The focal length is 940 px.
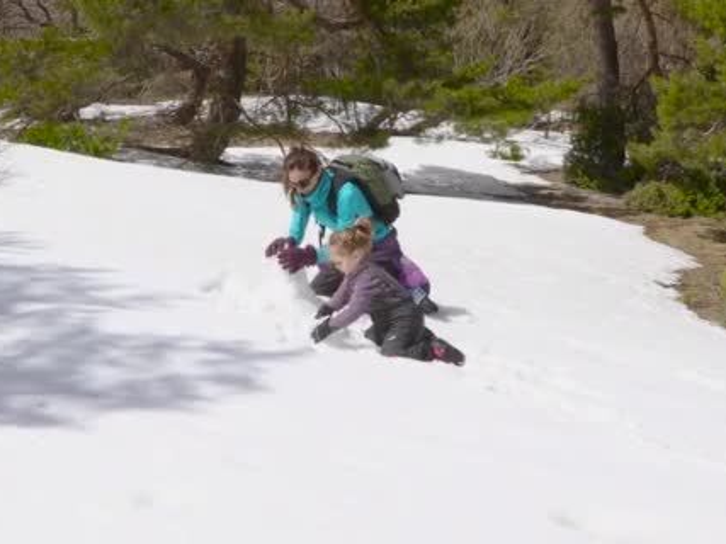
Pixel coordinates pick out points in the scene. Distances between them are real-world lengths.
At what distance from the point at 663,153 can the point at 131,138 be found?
1053 cm

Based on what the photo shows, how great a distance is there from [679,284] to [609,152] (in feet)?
27.5

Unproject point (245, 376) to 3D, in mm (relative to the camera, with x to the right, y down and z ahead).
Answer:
(-424, 378, 3374)

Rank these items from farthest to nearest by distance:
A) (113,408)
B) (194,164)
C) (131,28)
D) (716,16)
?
(194,164) > (131,28) > (716,16) > (113,408)

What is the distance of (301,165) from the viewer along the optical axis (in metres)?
4.81

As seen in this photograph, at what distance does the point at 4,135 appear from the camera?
14349 mm

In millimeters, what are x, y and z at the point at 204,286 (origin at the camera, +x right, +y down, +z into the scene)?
(-814, 74, 4797)

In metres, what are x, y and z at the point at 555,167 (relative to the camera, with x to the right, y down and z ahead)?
(4.14, -2.26, 20.51)

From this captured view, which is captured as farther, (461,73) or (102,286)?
(461,73)

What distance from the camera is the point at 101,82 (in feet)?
46.3

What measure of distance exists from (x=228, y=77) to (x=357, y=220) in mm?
11255

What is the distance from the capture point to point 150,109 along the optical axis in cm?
2032

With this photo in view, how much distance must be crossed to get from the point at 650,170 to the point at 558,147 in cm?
813

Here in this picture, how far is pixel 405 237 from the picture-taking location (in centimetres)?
902

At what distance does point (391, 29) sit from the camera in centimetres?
1558

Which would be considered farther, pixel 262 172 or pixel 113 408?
pixel 262 172

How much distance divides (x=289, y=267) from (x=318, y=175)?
1.65 ft

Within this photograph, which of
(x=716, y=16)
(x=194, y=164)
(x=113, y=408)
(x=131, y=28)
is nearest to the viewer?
(x=113, y=408)

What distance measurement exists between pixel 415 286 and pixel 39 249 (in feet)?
6.93

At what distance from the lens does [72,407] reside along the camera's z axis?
111 inches

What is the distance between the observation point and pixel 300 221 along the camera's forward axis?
5.19 metres

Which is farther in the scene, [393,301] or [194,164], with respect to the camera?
[194,164]

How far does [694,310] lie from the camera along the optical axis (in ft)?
27.3
